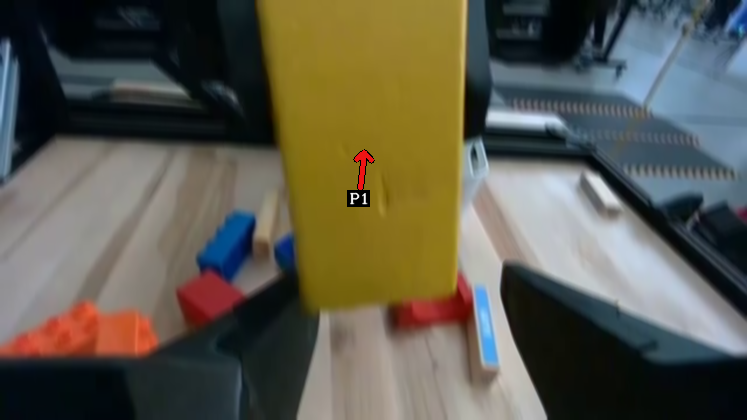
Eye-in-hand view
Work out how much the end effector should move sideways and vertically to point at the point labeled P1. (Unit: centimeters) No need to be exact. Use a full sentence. In its own frame, the gripper should go toward the point labeled P1 by 1 cm left and 4 cm up.
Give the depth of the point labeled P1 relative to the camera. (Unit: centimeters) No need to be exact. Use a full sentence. The distance from the camera to the point labeled P1 is 6 cm.
